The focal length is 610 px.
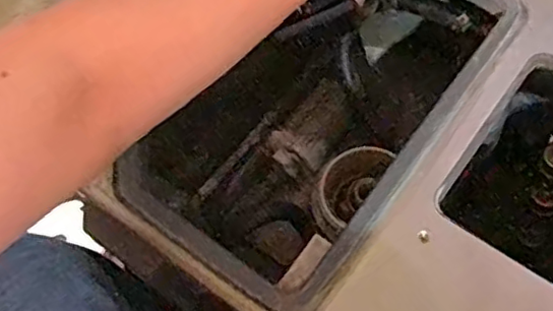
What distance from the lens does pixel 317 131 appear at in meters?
0.632

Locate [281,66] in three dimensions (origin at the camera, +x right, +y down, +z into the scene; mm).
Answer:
(8, -87, 607)

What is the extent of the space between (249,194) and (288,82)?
119 millimetres

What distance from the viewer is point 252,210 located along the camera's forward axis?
24.91 inches

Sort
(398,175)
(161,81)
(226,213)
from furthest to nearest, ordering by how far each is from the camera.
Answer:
(226,213) > (398,175) > (161,81)

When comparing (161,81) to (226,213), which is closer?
(161,81)

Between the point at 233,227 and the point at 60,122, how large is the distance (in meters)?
0.331

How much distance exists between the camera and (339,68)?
628 millimetres

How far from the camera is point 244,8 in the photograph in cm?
39.0

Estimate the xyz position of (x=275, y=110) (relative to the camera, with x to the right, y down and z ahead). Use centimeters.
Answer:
(0.3, -4.6, 63.6)

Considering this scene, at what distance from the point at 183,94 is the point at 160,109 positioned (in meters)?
0.019

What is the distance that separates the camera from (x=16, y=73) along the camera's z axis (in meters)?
0.307

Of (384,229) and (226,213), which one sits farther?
(226,213)

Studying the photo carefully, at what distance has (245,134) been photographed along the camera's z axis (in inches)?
25.17

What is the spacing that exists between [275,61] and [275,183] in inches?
4.86

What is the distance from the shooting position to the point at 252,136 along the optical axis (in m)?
0.640

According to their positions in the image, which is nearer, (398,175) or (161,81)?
(161,81)

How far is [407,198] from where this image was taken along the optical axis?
396mm

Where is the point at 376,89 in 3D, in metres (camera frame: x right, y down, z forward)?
(0.105, -0.067, 0.622)

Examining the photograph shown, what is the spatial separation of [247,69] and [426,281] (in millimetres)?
304

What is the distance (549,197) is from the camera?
49.4cm

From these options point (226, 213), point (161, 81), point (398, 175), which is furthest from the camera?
point (226, 213)

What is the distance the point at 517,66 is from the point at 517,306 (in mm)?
179
